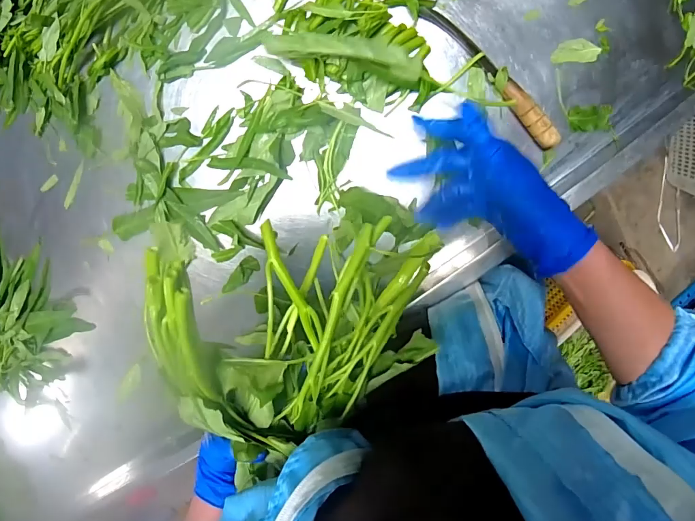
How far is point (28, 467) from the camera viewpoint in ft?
2.130

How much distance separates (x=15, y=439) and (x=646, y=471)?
1.064m

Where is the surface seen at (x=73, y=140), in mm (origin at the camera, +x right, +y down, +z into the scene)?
(-361, -161, 452)

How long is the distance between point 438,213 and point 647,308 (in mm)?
184

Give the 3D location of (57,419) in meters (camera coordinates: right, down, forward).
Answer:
(-0.536, 0.285, 0.595)

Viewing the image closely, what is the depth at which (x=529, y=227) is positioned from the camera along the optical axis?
0.898ft

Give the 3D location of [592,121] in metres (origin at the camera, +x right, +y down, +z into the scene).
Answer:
(0.277, -0.160, 0.401)

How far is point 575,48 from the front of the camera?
1.263ft

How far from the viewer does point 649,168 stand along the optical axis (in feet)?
3.812

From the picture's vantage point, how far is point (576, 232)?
26.2 centimetres

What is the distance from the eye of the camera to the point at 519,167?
269 mm

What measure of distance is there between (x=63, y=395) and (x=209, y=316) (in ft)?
1.197

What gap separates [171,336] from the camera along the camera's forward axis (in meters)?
0.232

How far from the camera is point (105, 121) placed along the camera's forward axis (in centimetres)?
45.1

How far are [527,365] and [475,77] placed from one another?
0.298 metres

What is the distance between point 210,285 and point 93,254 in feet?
0.612

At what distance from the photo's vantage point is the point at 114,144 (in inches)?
17.81

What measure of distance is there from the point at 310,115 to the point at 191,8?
0.206 meters
